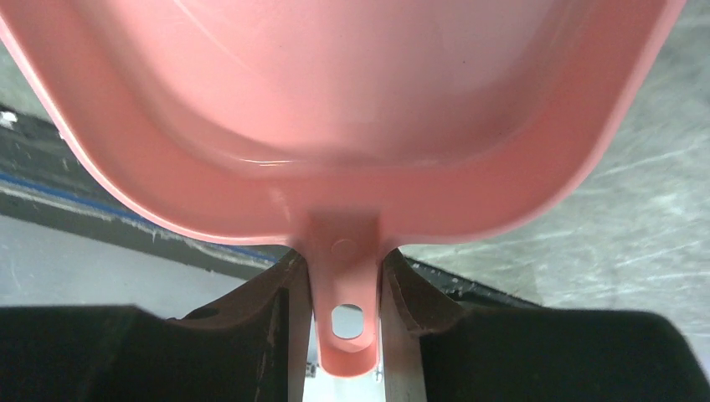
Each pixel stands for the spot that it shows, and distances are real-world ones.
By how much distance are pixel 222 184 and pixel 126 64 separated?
0.04m

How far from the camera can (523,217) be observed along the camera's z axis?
112 mm

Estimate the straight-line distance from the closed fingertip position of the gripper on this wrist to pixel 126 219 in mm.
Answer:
152

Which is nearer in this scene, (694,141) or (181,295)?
(694,141)

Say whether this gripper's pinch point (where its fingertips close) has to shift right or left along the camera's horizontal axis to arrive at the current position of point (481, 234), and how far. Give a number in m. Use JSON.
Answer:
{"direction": "right", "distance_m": 0.045}

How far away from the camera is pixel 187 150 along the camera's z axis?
0.399 feet

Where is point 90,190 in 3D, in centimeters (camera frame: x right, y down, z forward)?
(-14.8, -0.5, 19.7)

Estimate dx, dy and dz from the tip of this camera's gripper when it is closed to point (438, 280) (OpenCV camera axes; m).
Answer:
(0.062, 0.041, 0.119)

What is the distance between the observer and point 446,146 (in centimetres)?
12.9

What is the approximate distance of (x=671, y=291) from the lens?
256mm

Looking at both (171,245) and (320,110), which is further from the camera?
(171,245)

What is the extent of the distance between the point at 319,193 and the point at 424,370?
82 mm

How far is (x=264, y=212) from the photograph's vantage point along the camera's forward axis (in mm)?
120

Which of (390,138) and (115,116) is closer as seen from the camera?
(115,116)

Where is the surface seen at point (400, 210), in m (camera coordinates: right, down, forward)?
(0.013, 0.004, 0.124)

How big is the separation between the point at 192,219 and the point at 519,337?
0.10m

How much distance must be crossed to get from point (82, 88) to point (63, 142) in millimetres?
95

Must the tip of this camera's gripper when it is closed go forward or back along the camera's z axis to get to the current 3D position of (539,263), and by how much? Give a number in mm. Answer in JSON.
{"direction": "forward", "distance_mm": 84}

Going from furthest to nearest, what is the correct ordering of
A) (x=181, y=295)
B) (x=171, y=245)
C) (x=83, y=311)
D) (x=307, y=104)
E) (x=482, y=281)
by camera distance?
(x=181, y=295) > (x=482, y=281) > (x=171, y=245) > (x=307, y=104) > (x=83, y=311)

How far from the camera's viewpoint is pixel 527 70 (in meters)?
0.11

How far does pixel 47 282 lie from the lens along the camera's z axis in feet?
0.98

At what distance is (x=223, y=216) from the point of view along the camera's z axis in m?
0.12

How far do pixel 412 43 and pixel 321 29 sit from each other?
0.03 metres

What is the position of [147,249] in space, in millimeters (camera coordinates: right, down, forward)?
(-152, 36, 257)

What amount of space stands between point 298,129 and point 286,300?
61mm

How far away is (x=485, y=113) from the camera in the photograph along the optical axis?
0.12 metres

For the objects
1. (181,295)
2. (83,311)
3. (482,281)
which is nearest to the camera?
(83,311)
